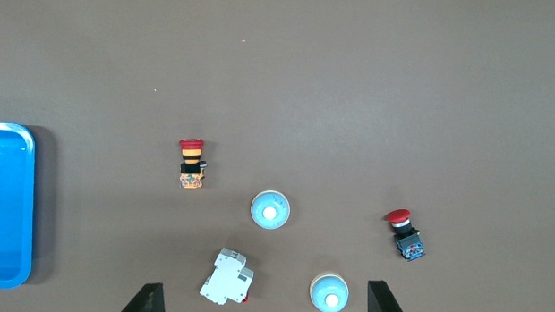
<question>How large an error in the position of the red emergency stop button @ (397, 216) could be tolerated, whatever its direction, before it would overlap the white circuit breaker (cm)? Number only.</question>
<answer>23</answer>
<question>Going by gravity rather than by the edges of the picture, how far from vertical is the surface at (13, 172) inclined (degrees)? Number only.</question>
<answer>90</answer>
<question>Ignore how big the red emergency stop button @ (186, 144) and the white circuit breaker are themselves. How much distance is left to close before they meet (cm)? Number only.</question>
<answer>16</answer>
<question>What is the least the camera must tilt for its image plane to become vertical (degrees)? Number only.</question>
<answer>88</answer>
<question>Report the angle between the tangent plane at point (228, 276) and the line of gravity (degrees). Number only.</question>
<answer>87</answer>
